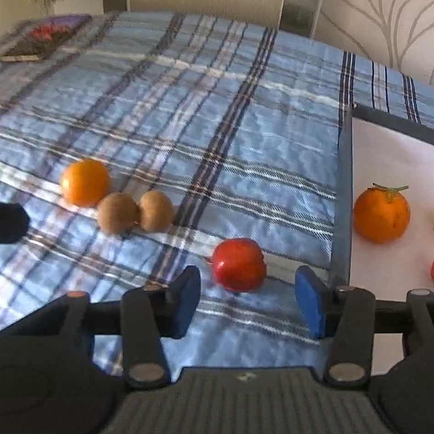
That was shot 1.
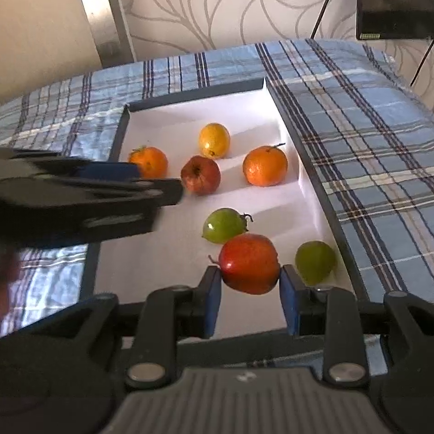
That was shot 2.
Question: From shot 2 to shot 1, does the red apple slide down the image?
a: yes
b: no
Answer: a

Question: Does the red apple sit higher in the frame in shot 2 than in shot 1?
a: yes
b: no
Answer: a

